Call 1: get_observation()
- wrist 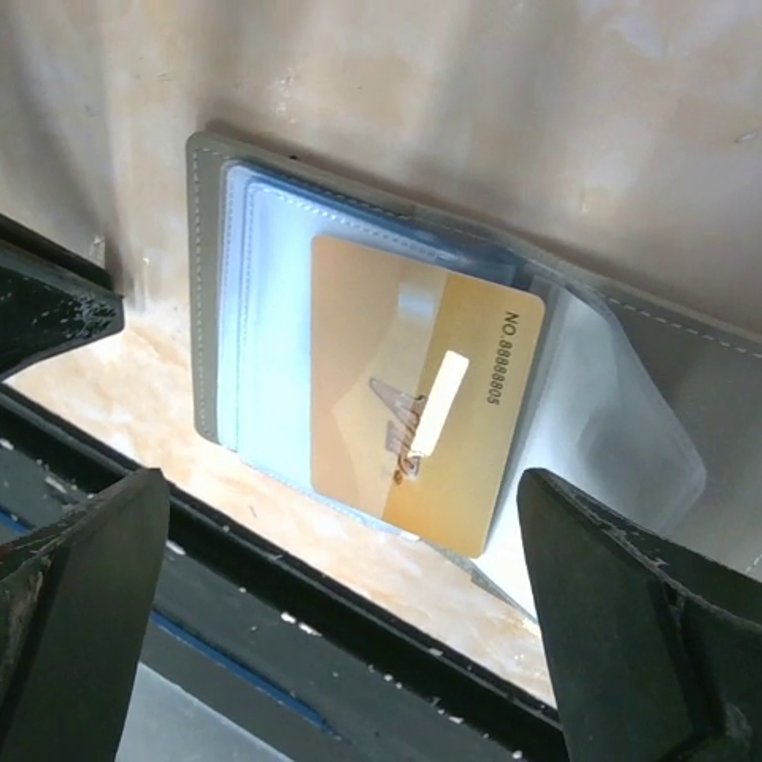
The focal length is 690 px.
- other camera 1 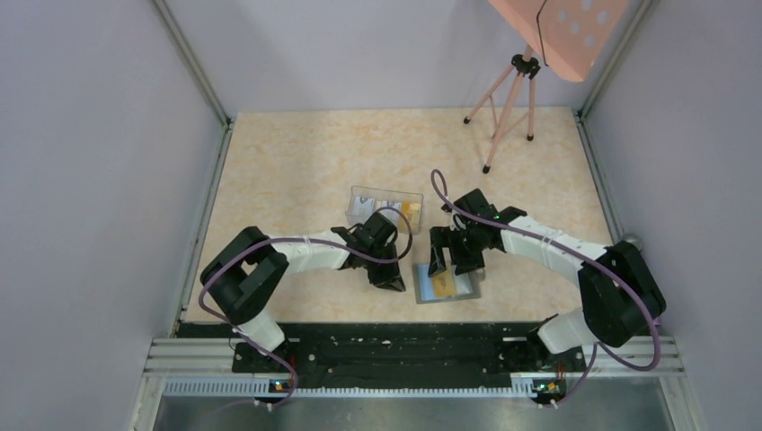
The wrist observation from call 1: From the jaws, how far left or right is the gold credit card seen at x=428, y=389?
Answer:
20 mm right
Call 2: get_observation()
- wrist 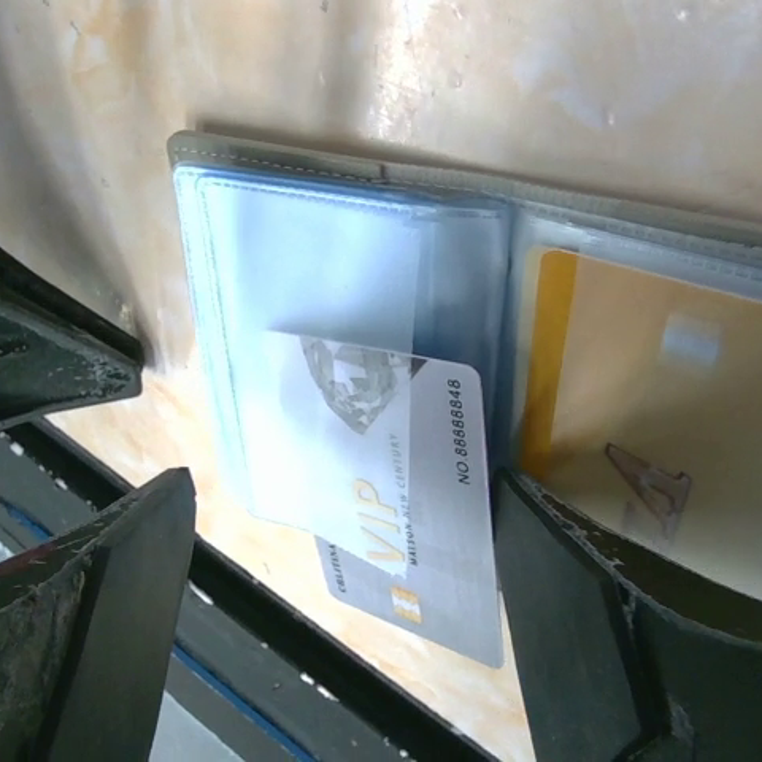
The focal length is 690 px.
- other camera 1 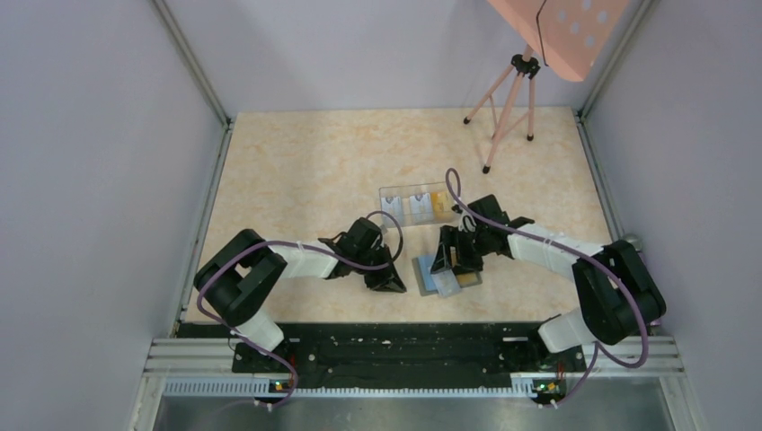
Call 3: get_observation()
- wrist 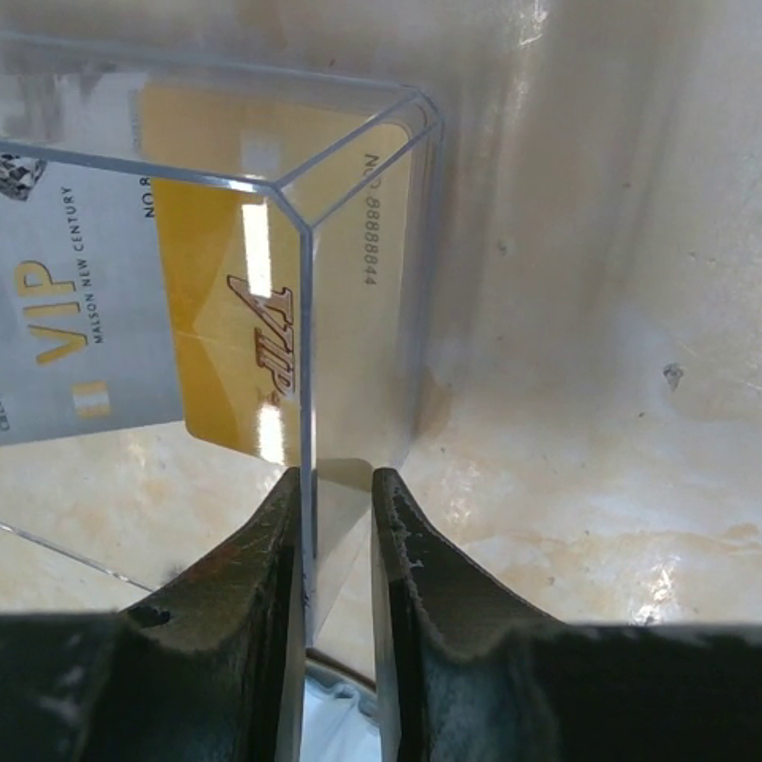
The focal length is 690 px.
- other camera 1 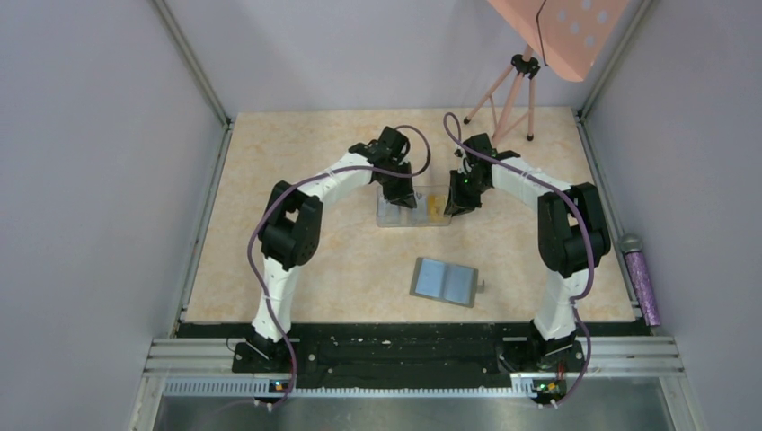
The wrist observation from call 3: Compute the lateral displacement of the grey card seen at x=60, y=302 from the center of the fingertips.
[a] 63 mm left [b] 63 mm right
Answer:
[a]
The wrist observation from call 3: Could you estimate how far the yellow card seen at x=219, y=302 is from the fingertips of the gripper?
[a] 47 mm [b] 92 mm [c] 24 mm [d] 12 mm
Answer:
[a]
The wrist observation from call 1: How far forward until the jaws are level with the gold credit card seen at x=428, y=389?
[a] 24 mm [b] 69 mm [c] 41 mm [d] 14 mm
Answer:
[a]
